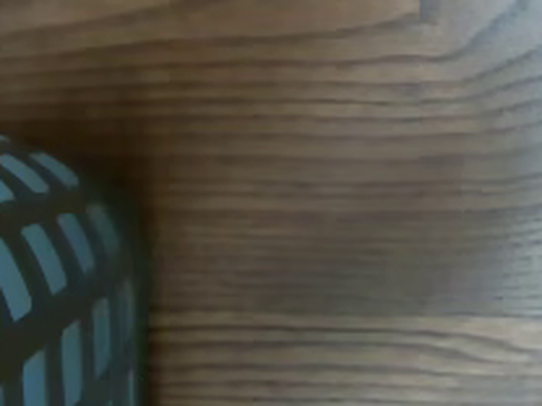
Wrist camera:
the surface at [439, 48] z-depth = 11.9 inches.
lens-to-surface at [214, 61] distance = 12.8 inches.
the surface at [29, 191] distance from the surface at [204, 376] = 4.9 inches.
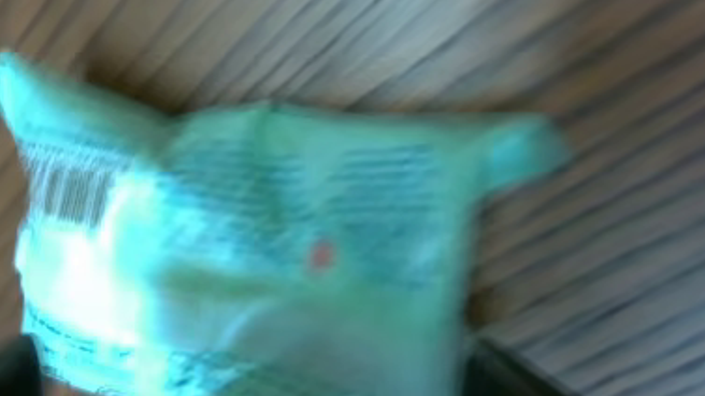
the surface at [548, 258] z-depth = 5.6 inches.
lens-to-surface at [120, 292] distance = 4.9 inches.
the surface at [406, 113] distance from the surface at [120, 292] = 2.9 inches.
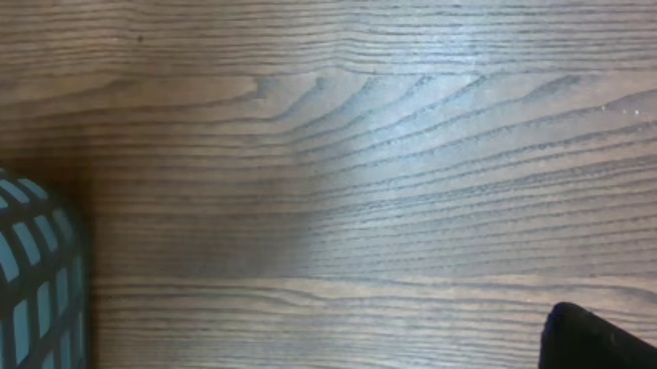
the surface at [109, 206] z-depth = 12.3 inches.
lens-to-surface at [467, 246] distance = 12.9 inches.
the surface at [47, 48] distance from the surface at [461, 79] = 9.9 inches.
